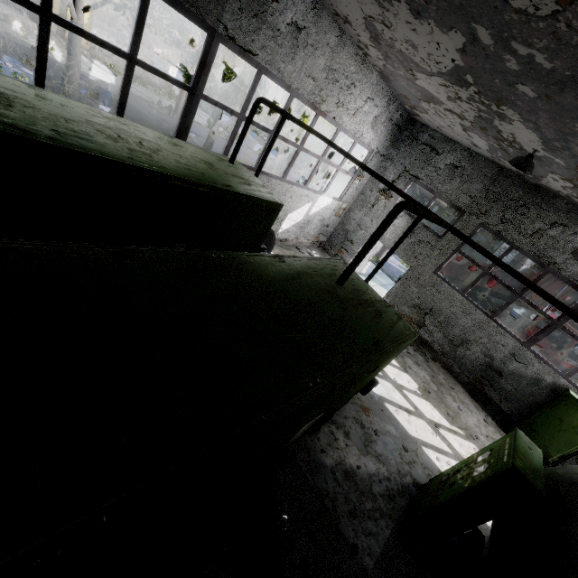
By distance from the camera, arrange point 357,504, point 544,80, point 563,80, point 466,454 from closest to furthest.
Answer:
point 563,80
point 544,80
point 357,504
point 466,454

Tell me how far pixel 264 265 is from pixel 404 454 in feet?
19.9

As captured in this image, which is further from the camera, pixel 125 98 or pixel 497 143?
pixel 497 143

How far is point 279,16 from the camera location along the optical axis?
659 cm

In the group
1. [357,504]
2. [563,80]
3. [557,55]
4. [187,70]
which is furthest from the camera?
[187,70]

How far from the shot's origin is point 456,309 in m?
11.5

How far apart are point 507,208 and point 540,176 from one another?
1684mm

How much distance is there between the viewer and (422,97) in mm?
8898

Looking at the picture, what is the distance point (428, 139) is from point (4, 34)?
2236 cm

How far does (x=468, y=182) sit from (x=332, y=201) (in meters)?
5.26

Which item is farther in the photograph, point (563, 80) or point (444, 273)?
point (444, 273)

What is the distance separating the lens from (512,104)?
5.67m

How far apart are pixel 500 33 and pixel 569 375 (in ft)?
34.6

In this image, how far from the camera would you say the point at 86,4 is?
775 inches

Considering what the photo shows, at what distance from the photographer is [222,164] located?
6438mm

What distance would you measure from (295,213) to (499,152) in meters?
7.06

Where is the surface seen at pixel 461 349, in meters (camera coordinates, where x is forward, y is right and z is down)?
(11.44, 6.84, 2.38)

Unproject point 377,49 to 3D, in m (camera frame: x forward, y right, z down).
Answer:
(7.51, 2.29, -6.23)

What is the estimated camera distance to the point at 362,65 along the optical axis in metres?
8.88

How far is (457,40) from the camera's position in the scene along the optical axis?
190 inches

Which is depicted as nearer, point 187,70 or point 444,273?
point 187,70

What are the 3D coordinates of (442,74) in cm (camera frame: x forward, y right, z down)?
(644, 341, -478)

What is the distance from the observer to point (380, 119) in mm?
11109
